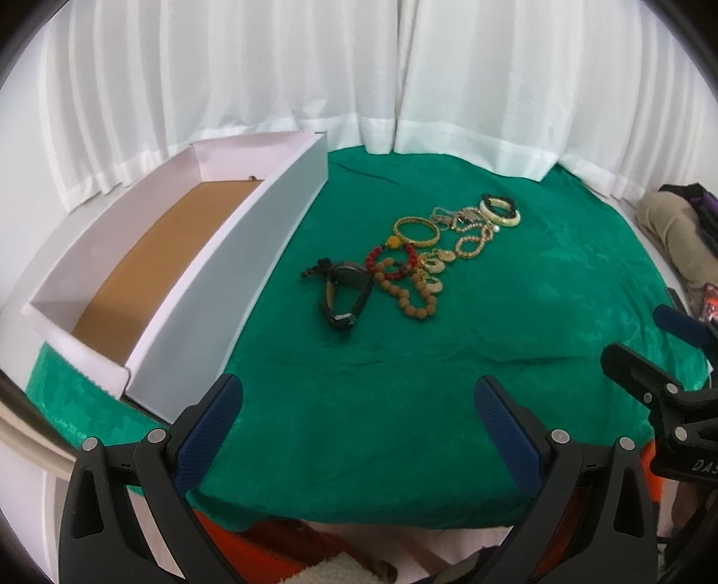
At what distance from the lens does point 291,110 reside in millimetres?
541

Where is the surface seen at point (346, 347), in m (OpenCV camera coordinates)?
(-0.010, 0.044, 0.254)

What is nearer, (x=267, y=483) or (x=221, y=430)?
(x=221, y=430)

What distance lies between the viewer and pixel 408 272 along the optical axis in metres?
0.31

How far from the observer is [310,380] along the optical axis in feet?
0.75

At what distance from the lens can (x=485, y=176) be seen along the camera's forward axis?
501mm

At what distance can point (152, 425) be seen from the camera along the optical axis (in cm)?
18.9

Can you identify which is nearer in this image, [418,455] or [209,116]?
[418,455]

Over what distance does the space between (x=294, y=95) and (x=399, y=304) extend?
1.865ft

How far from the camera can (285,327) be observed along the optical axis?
26.8 cm

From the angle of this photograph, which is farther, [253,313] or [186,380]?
[253,313]

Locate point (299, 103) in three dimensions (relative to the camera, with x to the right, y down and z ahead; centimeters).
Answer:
(-13.2, -45.7, 52.1)

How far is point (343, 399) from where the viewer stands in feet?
0.71

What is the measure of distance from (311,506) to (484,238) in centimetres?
38.8

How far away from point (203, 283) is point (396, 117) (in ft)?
1.90

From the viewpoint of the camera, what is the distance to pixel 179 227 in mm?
393

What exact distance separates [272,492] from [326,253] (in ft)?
0.90
